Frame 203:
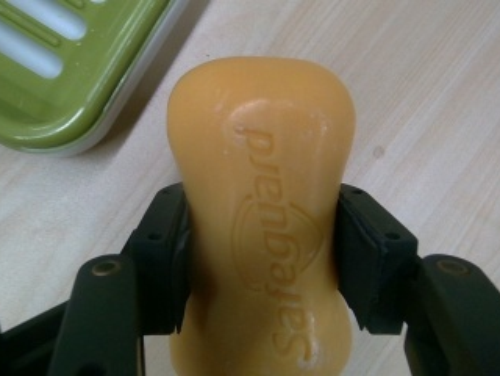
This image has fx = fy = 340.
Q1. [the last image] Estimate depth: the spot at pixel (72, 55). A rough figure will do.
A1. 125mm

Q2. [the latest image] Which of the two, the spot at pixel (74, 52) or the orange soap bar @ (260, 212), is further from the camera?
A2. the spot at pixel (74, 52)

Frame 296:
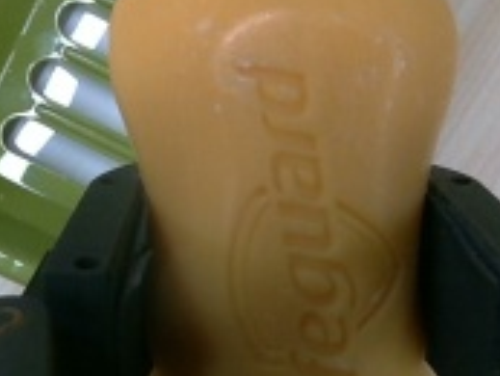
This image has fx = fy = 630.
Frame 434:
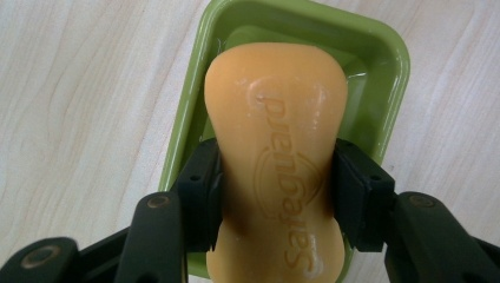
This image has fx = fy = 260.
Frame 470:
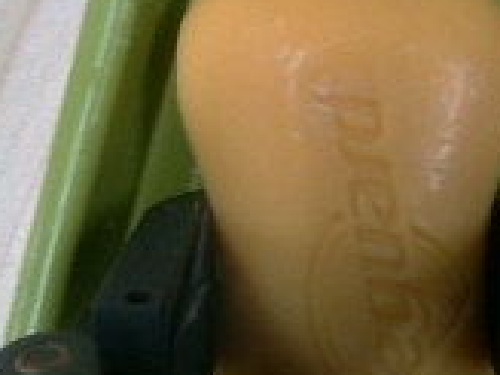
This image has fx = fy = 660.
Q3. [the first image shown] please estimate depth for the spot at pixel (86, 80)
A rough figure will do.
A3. 104mm

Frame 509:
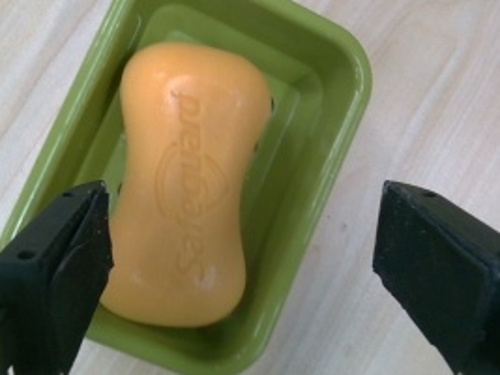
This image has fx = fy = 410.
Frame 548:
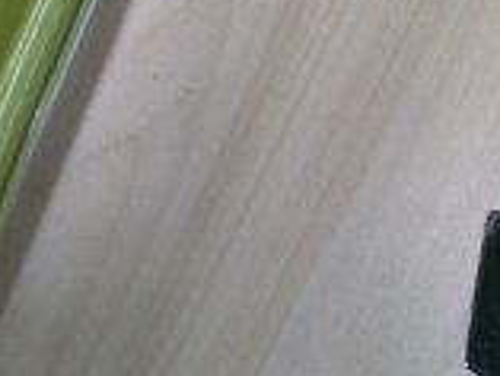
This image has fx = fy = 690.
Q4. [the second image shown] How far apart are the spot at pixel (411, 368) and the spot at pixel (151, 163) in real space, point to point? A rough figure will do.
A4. 46mm

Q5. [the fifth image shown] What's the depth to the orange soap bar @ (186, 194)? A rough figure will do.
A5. 122mm

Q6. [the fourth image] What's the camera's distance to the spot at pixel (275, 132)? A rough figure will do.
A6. 80mm

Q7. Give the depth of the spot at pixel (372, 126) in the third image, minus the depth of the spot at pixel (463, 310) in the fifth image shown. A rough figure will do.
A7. 39mm

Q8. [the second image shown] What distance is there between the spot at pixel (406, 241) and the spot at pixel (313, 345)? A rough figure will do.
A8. 19mm

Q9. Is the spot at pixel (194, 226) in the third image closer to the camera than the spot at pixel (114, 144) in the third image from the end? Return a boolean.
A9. true

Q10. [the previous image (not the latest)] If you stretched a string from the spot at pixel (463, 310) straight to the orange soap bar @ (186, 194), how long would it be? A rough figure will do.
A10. 76mm

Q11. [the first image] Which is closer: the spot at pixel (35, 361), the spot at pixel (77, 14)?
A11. the spot at pixel (35, 361)

